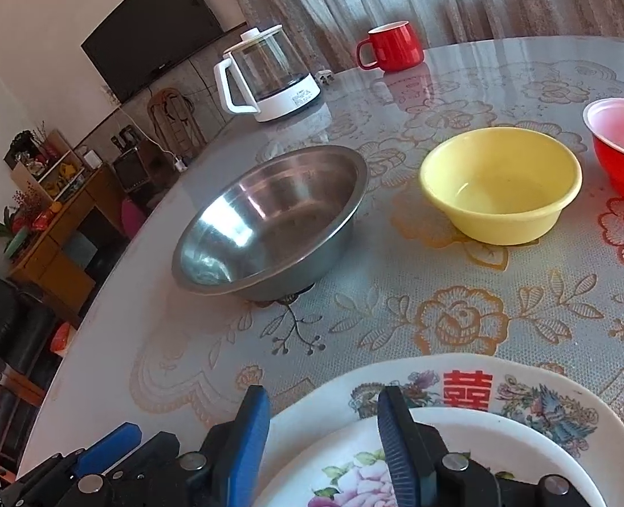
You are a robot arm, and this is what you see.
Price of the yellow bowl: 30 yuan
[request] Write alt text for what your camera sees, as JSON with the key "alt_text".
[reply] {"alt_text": "A gripper above floral plates on a table with a patterned cover, with bowls, a mug and a kettle further back"}
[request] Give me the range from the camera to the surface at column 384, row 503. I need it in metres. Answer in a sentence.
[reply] It's 0.118 m away.
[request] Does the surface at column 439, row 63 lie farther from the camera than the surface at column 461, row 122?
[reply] yes
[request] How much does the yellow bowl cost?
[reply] The yellow bowl costs 30 yuan.
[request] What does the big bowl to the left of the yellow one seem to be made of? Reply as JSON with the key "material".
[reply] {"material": "metal"}
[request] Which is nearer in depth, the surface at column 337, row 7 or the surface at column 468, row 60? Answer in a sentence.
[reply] That would be the surface at column 468, row 60.
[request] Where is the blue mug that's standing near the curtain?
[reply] The mug there is red, not blue.
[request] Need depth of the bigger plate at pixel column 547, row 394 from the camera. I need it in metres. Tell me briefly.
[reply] Somewhere near 0.102 m.
